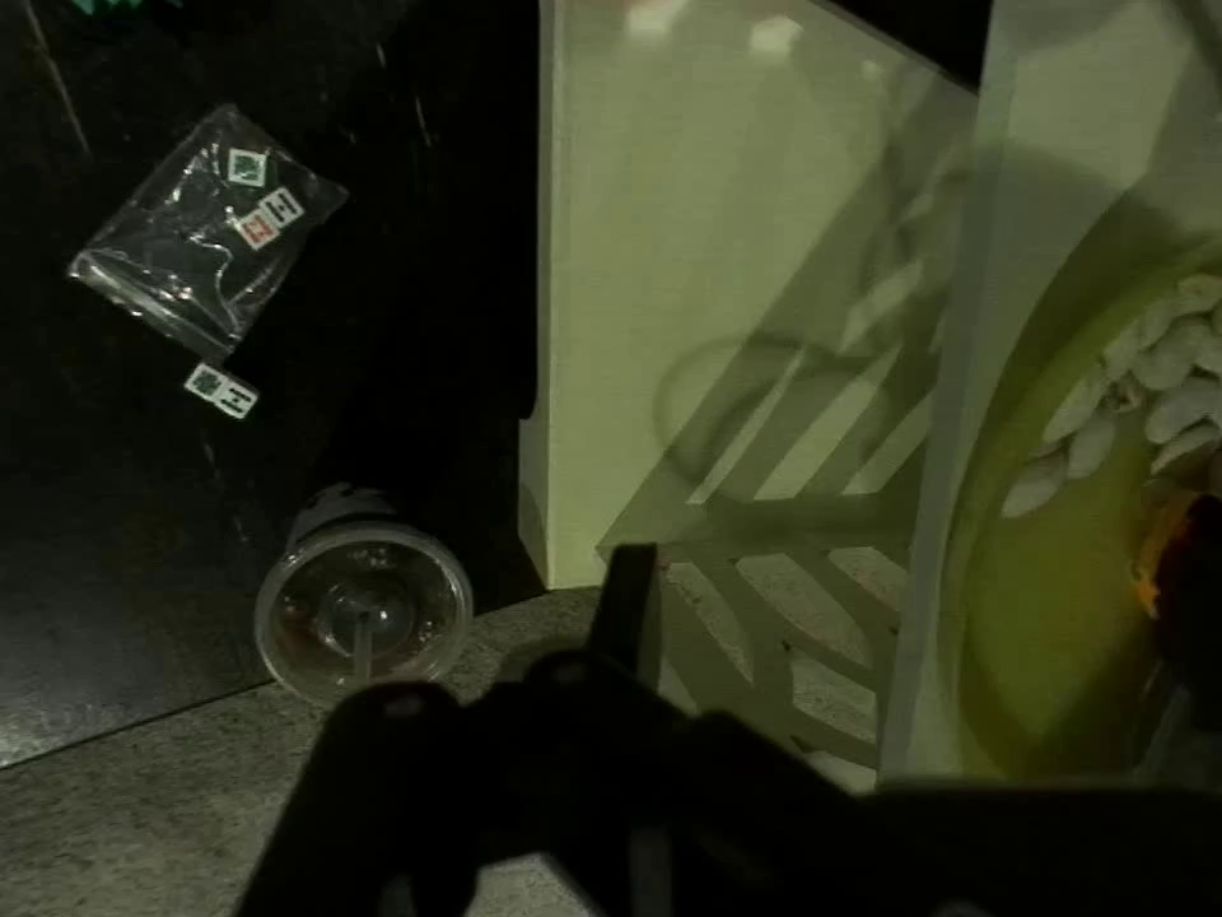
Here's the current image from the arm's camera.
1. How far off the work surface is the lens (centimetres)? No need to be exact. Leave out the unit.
58
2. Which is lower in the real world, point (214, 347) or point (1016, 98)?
point (214, 347)
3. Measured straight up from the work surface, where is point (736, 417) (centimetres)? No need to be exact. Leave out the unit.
9
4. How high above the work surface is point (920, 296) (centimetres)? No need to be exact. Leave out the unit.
9
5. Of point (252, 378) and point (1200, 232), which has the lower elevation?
point (252, 378)
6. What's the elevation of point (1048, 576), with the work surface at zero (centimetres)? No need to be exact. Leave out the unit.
42
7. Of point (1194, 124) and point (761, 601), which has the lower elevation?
point (761, 601)
